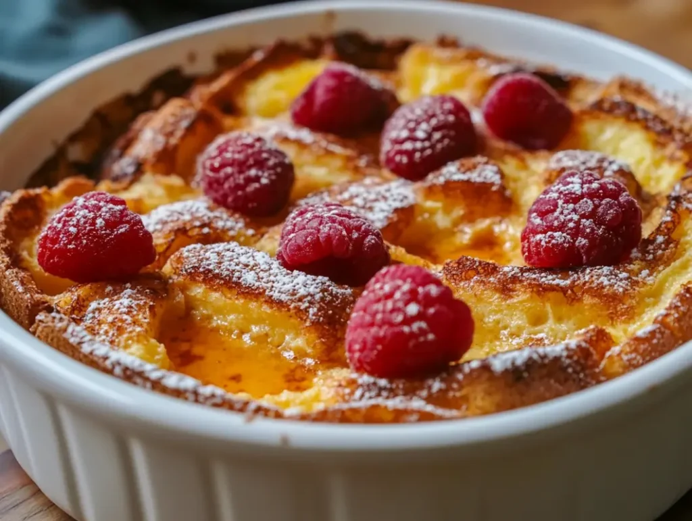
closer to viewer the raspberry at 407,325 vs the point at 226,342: The raspberry at 407,325.
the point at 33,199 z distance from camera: 282 mm.
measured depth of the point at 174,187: 297 mm.
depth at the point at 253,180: 277 mm.
